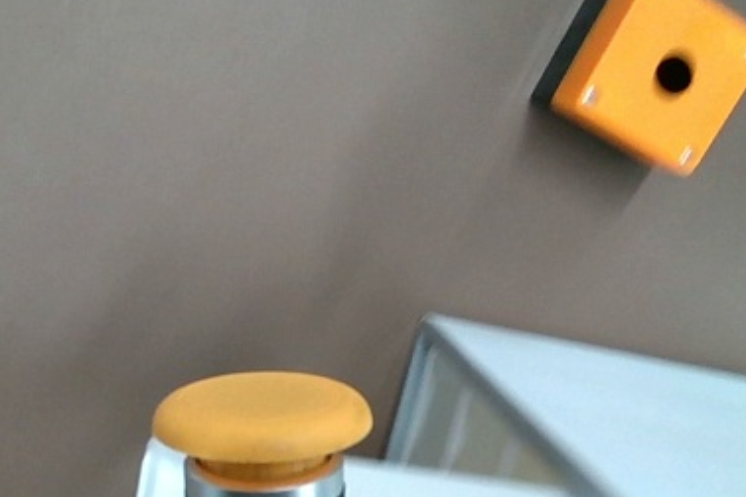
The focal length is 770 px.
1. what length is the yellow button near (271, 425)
Looks like 3.9 centimetres.
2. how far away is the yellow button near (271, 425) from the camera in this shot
Somewhere near 13.3 centimetres.
